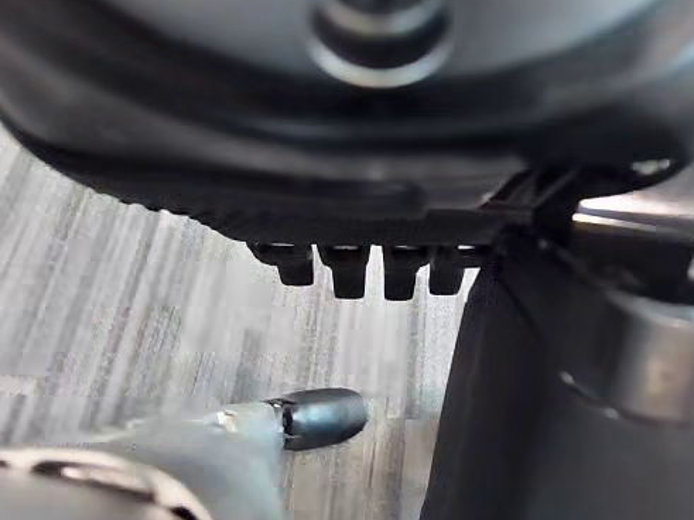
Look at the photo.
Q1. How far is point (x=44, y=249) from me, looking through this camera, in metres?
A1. approx. 0.623 metres

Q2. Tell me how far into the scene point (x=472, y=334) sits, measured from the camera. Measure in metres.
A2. approx. 0.069 metres

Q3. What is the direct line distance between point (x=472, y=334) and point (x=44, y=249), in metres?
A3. approx. 0.708 metres

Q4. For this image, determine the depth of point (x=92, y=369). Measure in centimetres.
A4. approx. 57.2 centimetres

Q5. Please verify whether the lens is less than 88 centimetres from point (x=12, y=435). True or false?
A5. true

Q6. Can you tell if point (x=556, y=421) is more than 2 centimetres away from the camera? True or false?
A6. true

